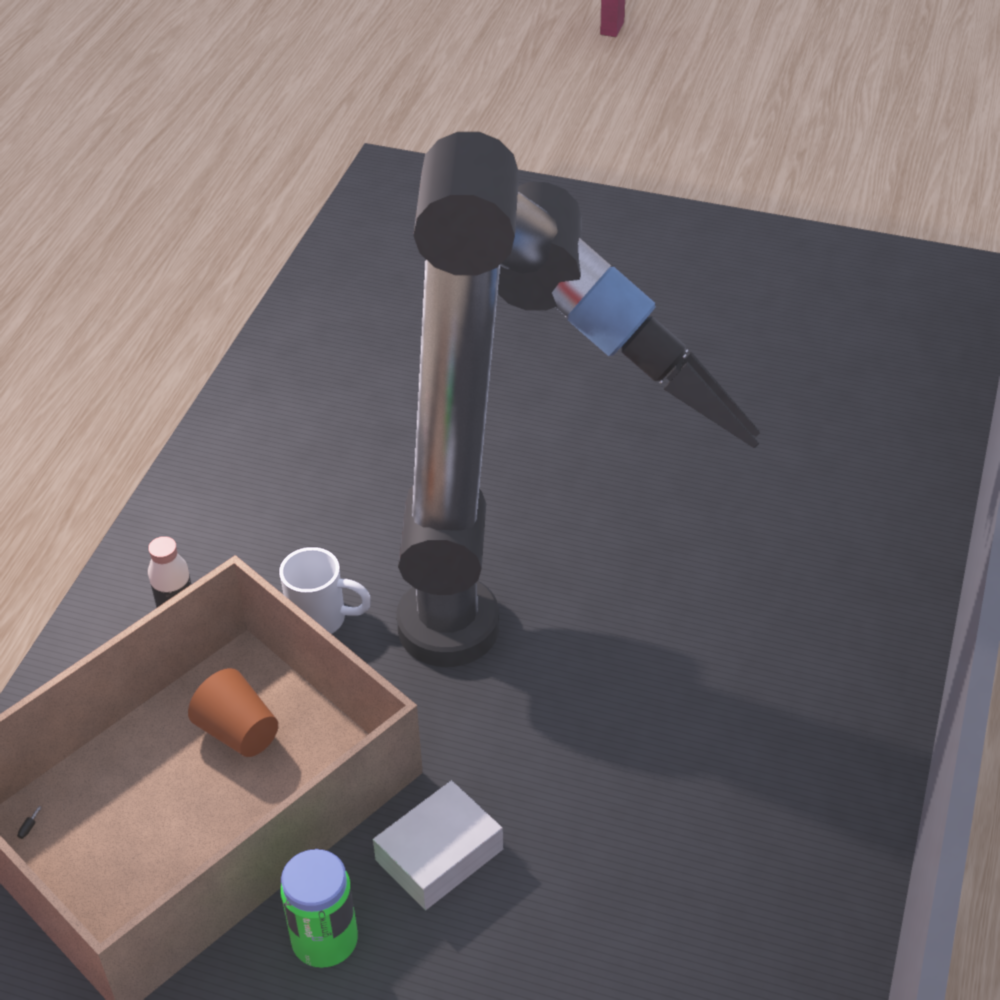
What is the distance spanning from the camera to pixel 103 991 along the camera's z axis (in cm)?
163.6

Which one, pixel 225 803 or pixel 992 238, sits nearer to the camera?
pixel 225 803

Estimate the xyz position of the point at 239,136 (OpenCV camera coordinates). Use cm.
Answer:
(-58.6, -81.7, 379.2)

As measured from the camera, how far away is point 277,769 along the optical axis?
1.833 meters

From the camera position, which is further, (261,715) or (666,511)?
(666,511)

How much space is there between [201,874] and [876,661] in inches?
31.51

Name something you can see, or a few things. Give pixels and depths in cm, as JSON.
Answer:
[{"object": "box", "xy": [438, 844], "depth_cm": 171.8}, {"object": "plug", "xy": [28, 824], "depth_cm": 177.7}]

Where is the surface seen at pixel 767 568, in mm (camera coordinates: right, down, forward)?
(321, 82, 2027)

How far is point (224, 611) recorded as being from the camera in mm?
1921

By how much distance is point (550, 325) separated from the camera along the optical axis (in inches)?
92.51

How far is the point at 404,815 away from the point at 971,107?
2.673 m

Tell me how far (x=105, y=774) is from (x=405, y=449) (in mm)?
590

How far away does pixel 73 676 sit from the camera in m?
1.787

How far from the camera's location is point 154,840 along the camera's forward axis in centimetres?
177.3

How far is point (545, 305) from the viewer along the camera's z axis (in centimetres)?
171.4

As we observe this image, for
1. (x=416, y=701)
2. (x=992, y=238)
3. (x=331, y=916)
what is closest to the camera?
(x=331, y=916)

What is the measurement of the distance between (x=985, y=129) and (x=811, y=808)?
2.402 metres

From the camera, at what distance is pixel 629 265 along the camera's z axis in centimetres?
244.0
